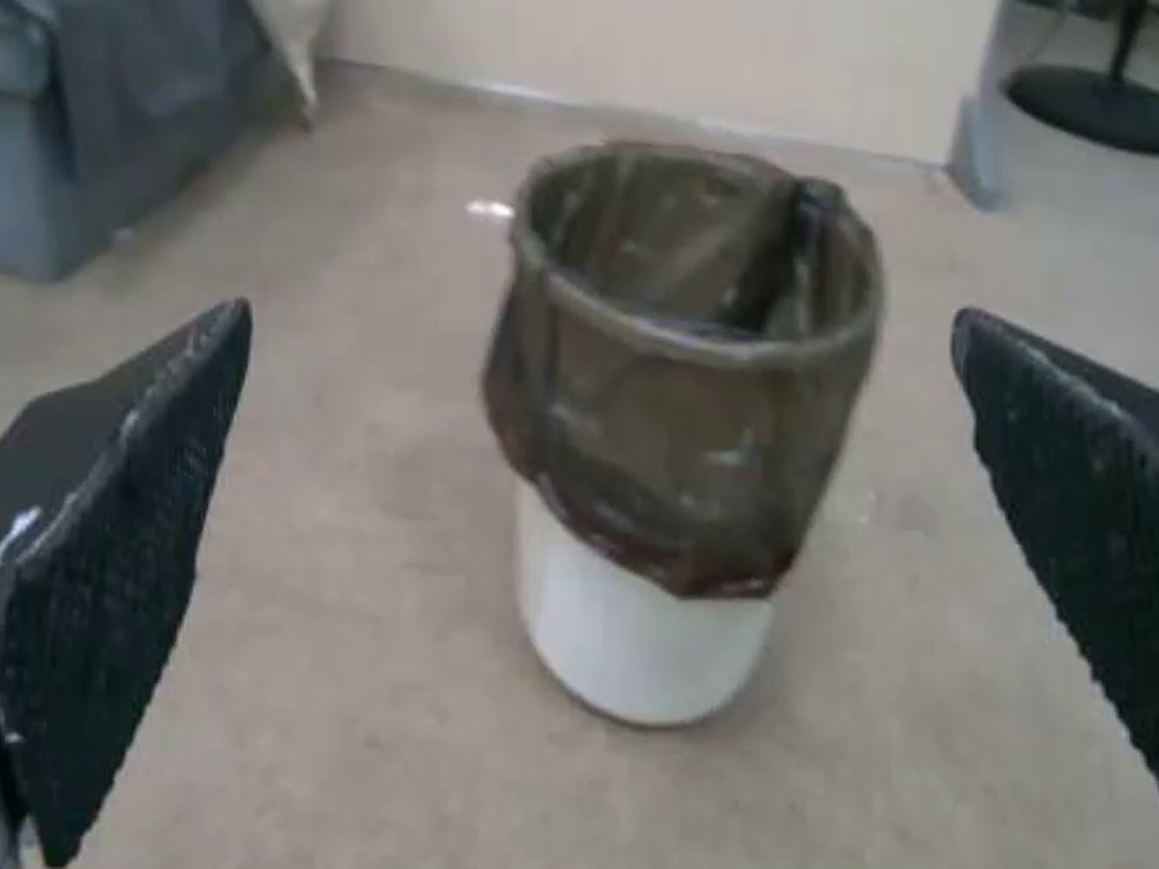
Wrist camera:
* **the trash can at pixel <693, 484> physical width:** 22.7 cm
* **the trash can at pixel <693, 484> depth:** 49.1 cm
